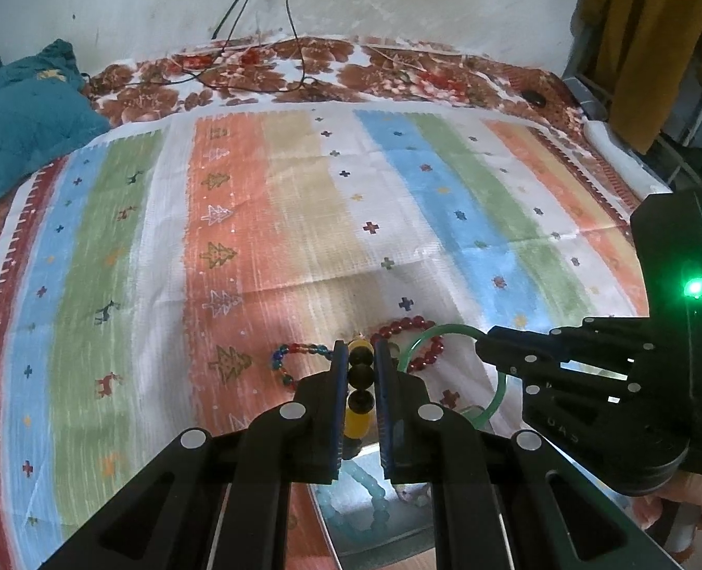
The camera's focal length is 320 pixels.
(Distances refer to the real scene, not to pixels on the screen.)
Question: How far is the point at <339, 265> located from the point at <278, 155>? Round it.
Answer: 9 in

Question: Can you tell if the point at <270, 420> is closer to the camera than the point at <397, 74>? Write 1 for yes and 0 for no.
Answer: 1

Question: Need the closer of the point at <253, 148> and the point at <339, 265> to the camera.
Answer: The point at <339, 265>

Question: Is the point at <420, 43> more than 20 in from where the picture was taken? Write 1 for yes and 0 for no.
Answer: 1

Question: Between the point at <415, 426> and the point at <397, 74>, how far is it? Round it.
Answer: 35 in

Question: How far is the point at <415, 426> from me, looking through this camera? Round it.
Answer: 3 in

